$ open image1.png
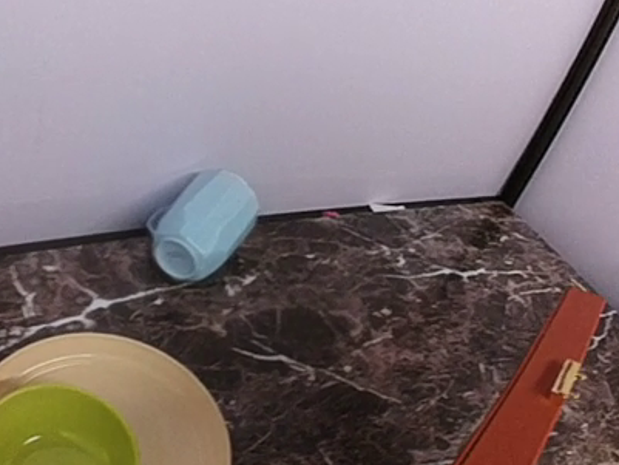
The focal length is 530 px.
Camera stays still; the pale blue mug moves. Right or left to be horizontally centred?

right

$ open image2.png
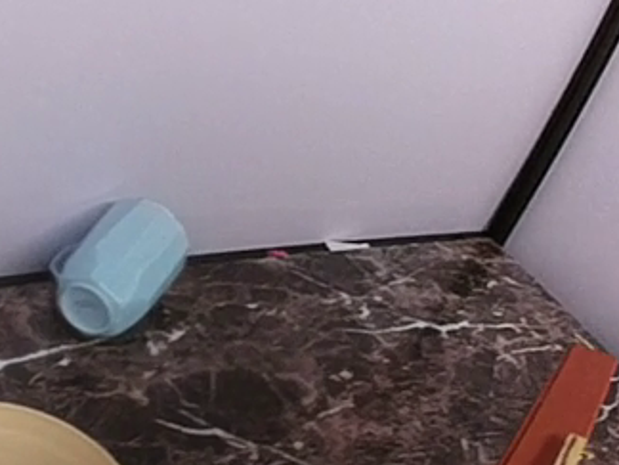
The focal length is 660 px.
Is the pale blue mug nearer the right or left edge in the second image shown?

left

